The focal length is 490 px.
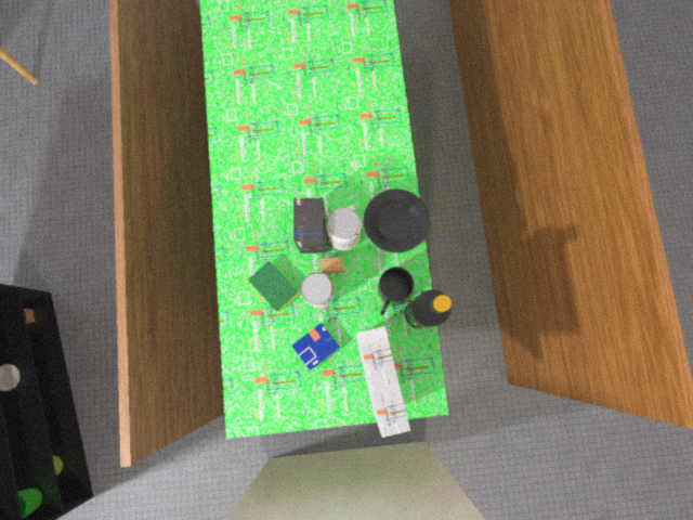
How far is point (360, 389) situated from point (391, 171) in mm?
549

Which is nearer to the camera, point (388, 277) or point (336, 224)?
point (336, 224)

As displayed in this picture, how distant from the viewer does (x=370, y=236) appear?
121.7cm

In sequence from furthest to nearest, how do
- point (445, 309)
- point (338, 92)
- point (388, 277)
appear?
1. point (338, 92)
2. point (388, 277)
3. point (445, 309)

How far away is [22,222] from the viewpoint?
1873 millimetres

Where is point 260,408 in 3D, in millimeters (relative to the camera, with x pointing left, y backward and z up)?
(204, -1166, -353)

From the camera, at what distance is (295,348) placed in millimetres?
1162

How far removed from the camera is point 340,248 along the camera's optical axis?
1202mm

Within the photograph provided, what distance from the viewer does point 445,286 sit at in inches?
71.77

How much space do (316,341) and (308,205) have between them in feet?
1.062

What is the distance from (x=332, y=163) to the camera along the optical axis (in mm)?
1269

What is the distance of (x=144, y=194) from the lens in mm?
1226

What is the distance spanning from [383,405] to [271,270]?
46.4 cm

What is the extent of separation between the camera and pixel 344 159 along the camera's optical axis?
1270mm

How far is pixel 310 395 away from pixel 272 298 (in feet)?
0.816

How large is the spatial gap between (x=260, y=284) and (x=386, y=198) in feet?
1.238

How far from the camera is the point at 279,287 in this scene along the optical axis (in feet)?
3.881

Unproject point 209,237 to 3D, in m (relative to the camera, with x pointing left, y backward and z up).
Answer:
(0.502, -1.802, 0.081)

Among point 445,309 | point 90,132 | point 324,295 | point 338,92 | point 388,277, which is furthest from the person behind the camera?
point 90,132

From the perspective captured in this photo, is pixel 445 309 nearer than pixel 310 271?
Yes

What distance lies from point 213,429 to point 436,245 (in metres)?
1.046

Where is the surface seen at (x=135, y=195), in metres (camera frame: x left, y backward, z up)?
(0.501, -1.171, 0.153)
